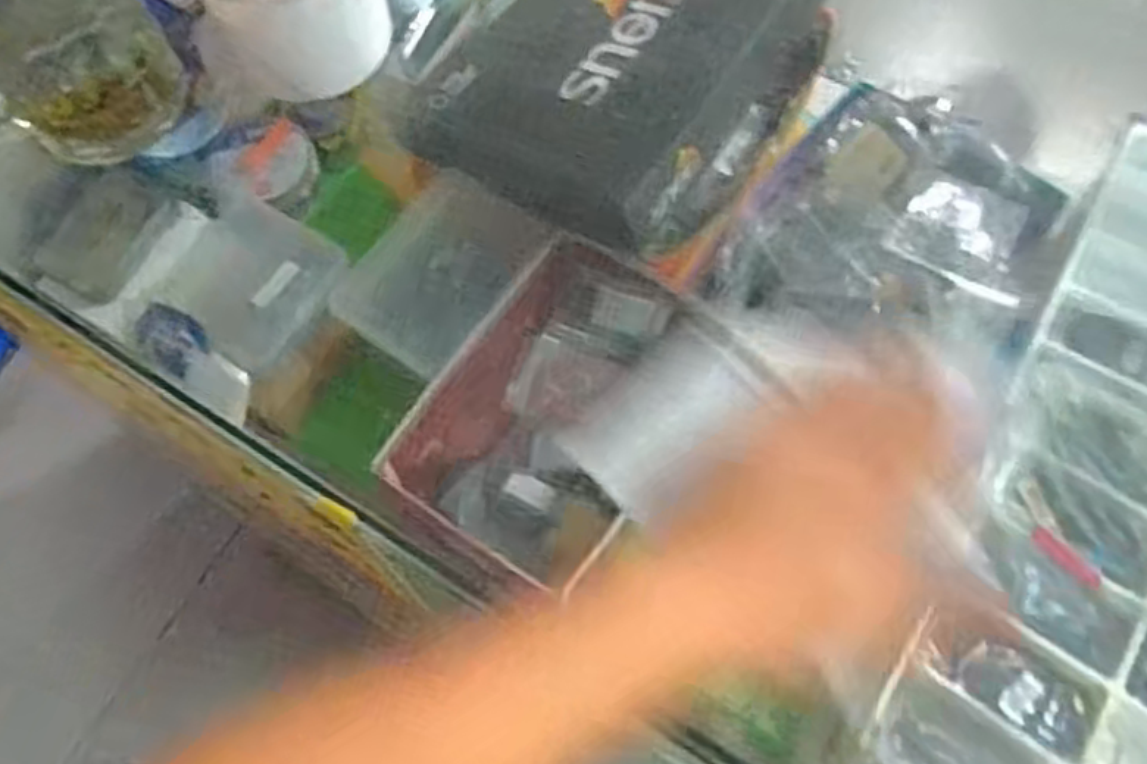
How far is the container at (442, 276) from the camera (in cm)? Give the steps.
Edges: (499, 197), (373, 345)
Real size ~ 13.5 cm
Size in pixels = sqrt((499 - 373)**2 + (345 - 197)**2) = 194 px
Focal length ~ 1000 px
Distance from the camera = focal length * real size / size in pixels = 1000 * 13.5 / 194 = 69.6 cm
